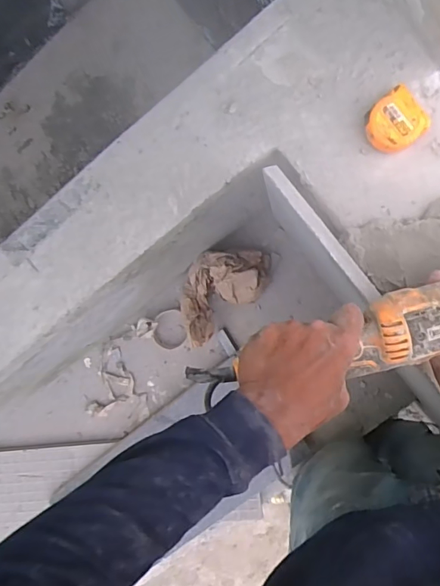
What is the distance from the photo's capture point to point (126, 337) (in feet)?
3.057

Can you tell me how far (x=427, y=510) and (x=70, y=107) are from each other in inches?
71.81

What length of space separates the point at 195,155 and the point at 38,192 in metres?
1.485

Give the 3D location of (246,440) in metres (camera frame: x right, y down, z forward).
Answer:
(0.020, 0.110, 0.334)

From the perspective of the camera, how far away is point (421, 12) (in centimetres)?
46.7

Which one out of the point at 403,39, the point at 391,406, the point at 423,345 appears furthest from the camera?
the point at 391,406

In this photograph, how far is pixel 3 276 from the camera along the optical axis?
23.18 inches

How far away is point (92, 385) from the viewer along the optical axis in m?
0.948

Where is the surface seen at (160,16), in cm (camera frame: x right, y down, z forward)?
(-21.6, -100.8, 164.4)

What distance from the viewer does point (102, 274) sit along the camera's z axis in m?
0.575

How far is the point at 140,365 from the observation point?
3.073ft

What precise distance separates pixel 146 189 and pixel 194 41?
1.309 metres

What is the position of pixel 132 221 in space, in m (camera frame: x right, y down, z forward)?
(-0.109, -0.089, 0.562)

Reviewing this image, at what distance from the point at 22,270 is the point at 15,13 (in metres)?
1.516

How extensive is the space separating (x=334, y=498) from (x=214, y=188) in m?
0.432

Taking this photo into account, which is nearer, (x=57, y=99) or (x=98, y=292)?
(x=98, y=292)

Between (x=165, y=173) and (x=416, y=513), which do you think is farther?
(x=165, y=173)

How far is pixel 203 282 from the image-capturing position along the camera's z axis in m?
0.857

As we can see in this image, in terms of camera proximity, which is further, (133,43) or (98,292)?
(133,43)

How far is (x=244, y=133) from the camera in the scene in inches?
21.07

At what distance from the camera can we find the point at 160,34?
5.398ft

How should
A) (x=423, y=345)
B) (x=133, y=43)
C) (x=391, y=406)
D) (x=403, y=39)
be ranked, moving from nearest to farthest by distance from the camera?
(x=423, y=345) < (x=403, y=39) < (x=391, y=406) < (x=133, y=43)

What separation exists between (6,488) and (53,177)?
4.057 feet
